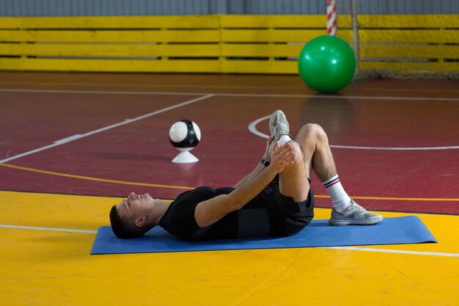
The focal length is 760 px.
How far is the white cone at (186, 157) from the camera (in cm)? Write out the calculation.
Edges: (171, 160), (198, 160)
Actual size ≈ 30.2 cm
Size in pixels = 198 - 171 = 27 px
Distance = focal length × actual size / size in pixels = 760 × 30.2 / 27 = 850.1 cm
